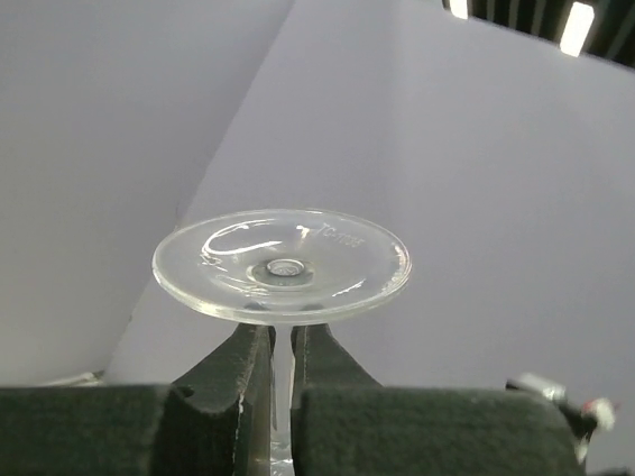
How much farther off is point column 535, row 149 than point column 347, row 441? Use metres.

0.616

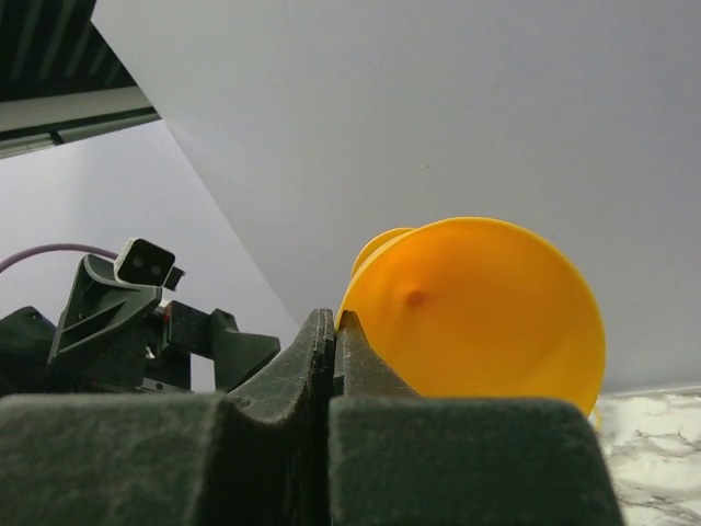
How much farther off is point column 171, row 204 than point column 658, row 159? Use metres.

0.461

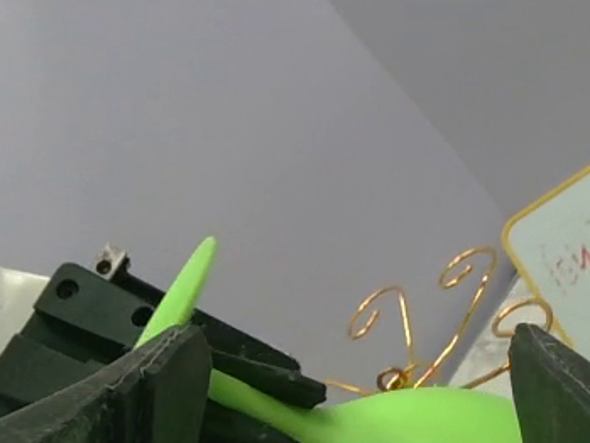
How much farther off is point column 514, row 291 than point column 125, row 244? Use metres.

0.173

